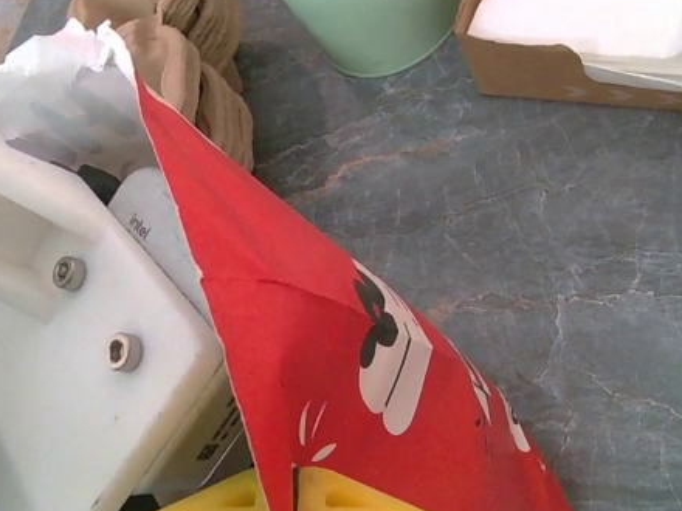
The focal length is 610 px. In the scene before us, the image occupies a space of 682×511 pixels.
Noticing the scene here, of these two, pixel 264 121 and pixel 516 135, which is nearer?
pixel 516 135

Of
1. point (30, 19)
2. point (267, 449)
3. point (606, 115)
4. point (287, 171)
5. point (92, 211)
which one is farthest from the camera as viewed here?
point (30, 19)

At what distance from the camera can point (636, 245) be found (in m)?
0.300

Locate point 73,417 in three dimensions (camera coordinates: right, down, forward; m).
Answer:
(-0.040, 0.024, 0.088)

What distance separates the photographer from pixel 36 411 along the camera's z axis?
0.304 ft

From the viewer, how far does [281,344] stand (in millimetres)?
83

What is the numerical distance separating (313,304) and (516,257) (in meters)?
0.251

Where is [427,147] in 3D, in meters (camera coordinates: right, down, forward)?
(0.050, -0.064, 0.366)

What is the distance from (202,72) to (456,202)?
0.538 feet

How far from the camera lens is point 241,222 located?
0.291 ft

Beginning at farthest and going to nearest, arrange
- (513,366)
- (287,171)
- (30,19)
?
1. (30,19)
2. (287,171)
3. (513,366)

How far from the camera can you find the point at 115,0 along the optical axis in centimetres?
41.9

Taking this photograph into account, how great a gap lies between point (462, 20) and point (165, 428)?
0.952 feet

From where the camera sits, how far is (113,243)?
9.0cm

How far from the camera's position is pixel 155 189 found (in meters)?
0.093

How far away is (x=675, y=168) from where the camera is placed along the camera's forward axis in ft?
0.999

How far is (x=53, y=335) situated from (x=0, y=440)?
22 millimetres

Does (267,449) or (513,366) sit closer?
(267,449)

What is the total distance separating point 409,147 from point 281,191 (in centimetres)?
9.0

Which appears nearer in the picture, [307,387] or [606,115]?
[307,387]

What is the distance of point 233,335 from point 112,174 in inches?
2.09

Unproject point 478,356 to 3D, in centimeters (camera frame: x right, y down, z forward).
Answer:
(7.0, 5.2, 31.5)

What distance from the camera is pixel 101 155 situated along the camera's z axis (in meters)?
0.110
